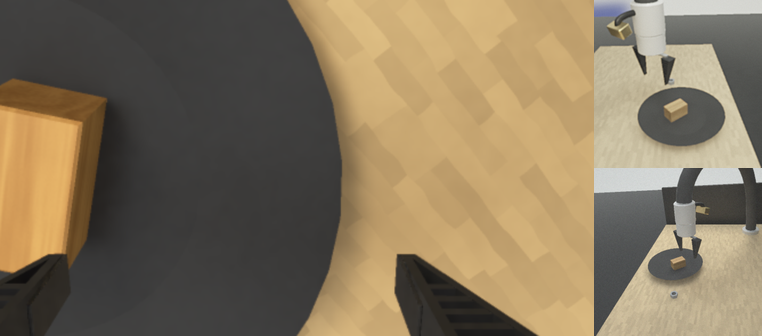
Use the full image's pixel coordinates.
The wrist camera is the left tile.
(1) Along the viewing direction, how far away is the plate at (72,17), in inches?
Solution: Approximately 9.3 inches
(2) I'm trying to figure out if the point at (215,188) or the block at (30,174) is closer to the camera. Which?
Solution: The block at (30,174)
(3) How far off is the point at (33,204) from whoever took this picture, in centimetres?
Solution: Approximately 21.7 centimetres
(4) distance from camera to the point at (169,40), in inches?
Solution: Approximately 9.3 inches
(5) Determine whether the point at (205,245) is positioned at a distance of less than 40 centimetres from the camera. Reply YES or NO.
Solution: YES
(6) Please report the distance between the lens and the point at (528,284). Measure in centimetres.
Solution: Approximately 28.4 centimetres
